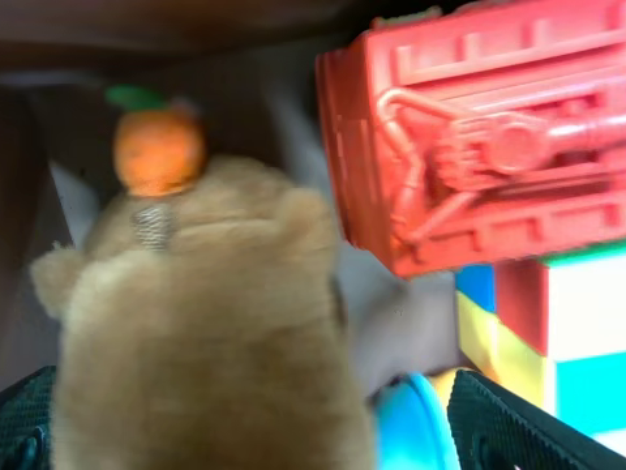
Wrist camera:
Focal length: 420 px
the brown plush toy horizontal side vs hand	left
